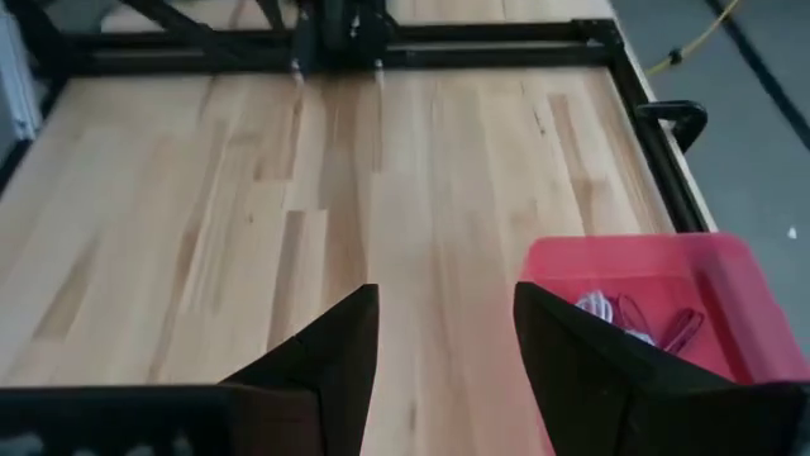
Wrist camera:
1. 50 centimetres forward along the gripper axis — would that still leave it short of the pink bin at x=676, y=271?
nope
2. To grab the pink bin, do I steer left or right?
right
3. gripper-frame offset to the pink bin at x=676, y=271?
right: 24.8 centimetres, then down: 12.3 centimetres, then forward: 26.3 centimetres
